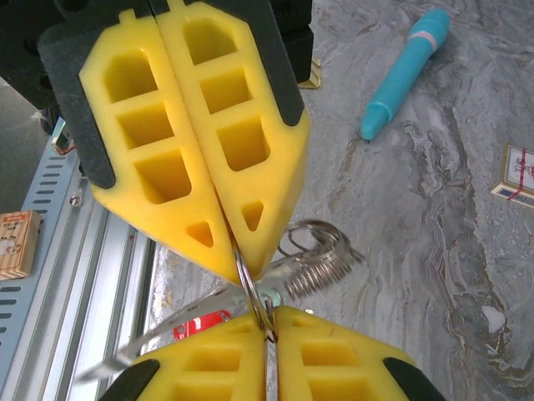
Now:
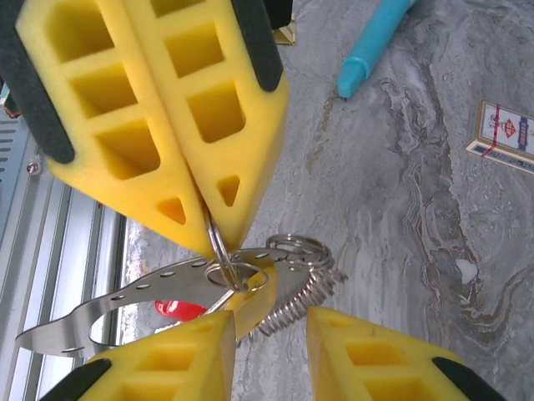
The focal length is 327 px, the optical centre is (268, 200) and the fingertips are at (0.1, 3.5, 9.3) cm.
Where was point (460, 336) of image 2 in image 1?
[487, 389]
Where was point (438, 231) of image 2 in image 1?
[462, 276]
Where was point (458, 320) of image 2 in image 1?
[485, 371]
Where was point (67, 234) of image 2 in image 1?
[100, 262]
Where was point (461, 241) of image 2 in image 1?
[487, 287]
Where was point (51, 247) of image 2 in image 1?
[85, 277]
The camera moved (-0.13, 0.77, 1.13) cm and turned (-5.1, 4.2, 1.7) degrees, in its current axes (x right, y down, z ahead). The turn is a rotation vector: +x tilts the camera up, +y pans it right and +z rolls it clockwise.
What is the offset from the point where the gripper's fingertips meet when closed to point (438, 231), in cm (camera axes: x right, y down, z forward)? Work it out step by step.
Same point in image 1: (462, 276)
Lens distortion: small
With the camera's turn undone = (462, 276) rotated by (5.1, -4.2, -1.7) degrees = (430, 238)
Parallax in x = 430 - 438 = -8 px, too small to triangulate
Depth by eye ≈ 29.7 cm
Right of the camera ≈ 15.6 cm
Down from the camera ≈ 2.8 cm
From the fingertips = (right, down, depth) - fingertips = (15.6, 2.8, 29.7) - (0.1, 3.5, 9.3) = (15.5, -0.7, 20.4) cm
If I closed now, would that point be between the fingertips? no
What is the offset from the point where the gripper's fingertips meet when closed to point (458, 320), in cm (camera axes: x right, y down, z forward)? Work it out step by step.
Same point in image 1: (485, 371)
Lens distortion: small
With the camera's turn undone = (485, 371) rotated by (5.1, -4.2, -1.7) degrees = (449, 324)
Parallax in x = 449 - 458 = -9 px, too small to triangulate
Depth by eye ≈ 26.5 cm
Right of the camera ≈ 15.6 cm
Down from the camera ≈ 9.8 cm
From the fingertips = (right, down, depth) - fingertips = (15.6, 9.8, 26.5) - (0.1, 3.5, 9.3) = (15.5, 6.3, 17.2) cm
If I closed now, would that point be between the fingertips? no
